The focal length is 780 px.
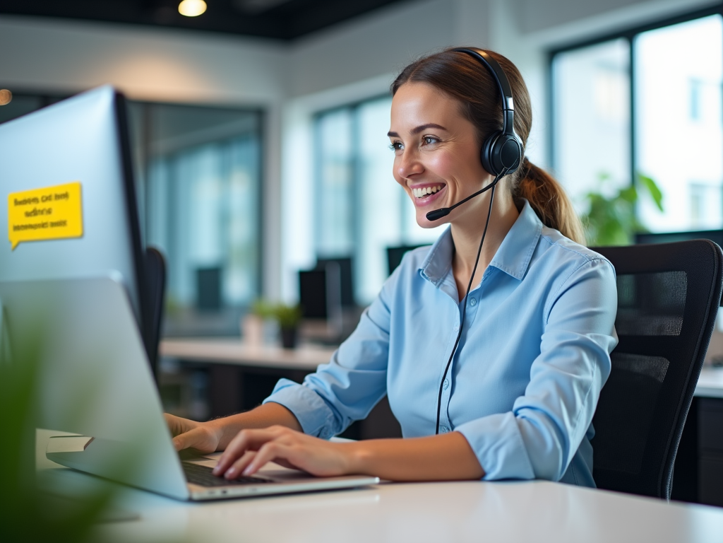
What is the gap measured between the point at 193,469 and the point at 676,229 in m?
3.96

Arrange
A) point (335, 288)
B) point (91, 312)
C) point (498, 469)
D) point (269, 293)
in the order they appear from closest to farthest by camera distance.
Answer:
point (91, 312), point (498, 469), point (335, 288), point (269, 293)

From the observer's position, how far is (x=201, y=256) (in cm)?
636

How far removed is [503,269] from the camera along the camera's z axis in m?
1.27

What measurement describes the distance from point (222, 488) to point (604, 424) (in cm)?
75

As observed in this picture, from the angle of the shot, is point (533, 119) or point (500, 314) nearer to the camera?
point (500, 314)

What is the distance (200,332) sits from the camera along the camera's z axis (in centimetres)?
629

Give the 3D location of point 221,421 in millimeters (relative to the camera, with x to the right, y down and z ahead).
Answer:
(-211, 225, 1172)

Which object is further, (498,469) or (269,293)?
(269,293)

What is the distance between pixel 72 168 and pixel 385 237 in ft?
18.0

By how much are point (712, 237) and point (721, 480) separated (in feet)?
3.00

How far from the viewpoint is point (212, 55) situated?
616 cm

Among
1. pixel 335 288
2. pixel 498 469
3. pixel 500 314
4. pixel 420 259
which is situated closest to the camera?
pixel 498 469

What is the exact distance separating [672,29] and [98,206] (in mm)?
4429

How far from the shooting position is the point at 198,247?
6355 millimetres

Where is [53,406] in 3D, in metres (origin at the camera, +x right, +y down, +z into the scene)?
(-0.19, 0.08, 0.48)

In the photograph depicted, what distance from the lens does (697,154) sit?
171 inches

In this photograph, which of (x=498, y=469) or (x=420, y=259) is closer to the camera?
(x=498, y=469)

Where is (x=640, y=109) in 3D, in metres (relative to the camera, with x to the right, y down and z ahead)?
(1.65, -0.96, 4.60)

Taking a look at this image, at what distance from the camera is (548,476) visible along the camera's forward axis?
0.97 meters

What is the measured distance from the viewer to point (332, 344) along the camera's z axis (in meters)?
3.90

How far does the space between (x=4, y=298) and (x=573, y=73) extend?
468 cm

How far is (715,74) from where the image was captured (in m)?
4.22
